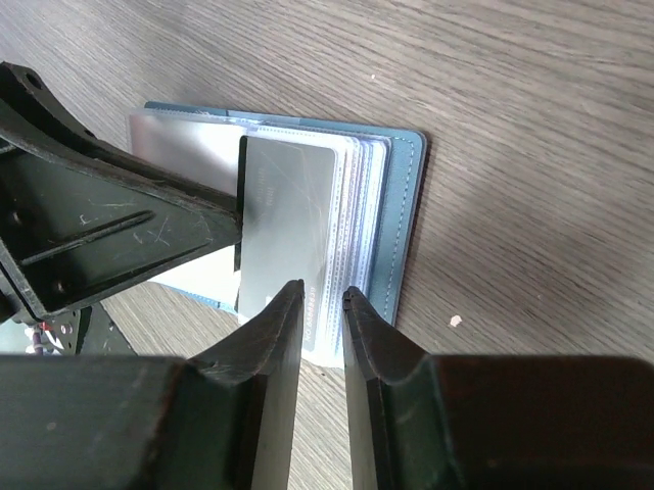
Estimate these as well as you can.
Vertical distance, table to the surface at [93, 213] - 7 cm
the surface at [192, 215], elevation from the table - 4 cm
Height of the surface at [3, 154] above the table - 9 cm
